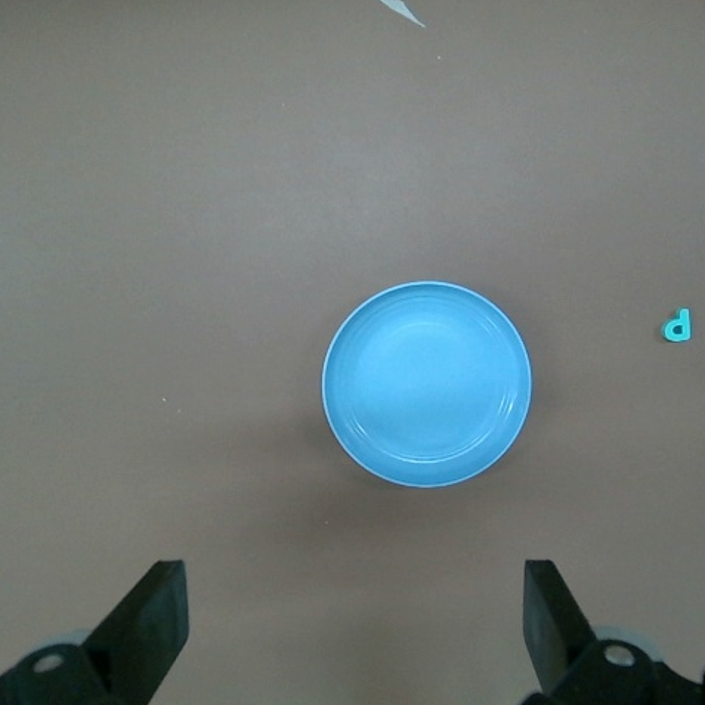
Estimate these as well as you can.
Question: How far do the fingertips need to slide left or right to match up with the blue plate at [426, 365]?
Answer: Should be 42 mm to the right.

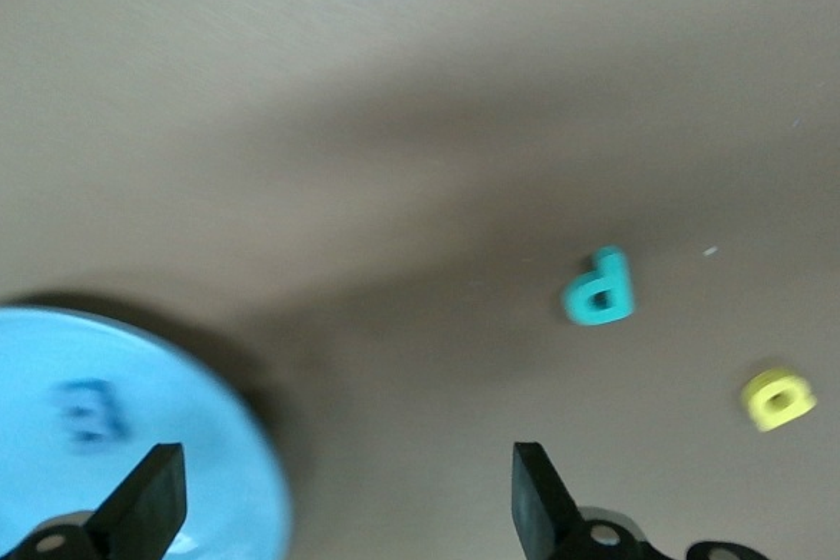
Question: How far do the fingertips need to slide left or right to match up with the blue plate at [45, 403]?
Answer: Should be 149 mm to the left.

